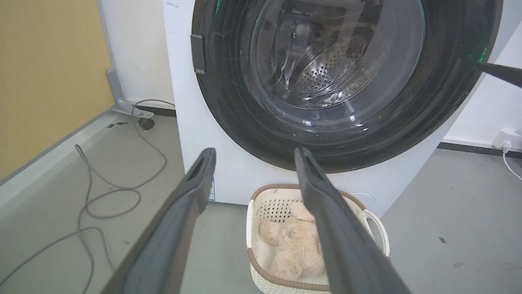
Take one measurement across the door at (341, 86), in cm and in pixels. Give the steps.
True span ≈ 48.9 cm
Endpoints: (199, 86), (473, 86)
Apparent span = 473 - 199 = 274 px
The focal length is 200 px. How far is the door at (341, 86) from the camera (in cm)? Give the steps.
Depth = focal length * true span / apparent span = 200 * 48.9 / 274 = 35.7 cm
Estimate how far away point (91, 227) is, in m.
0.545
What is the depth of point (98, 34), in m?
0.804
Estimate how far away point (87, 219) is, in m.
0.577
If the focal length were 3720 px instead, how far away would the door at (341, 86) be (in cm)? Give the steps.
Depth = focal length * true span / apparent span = 3720 * 48.9 / 274 = 663.9 cm
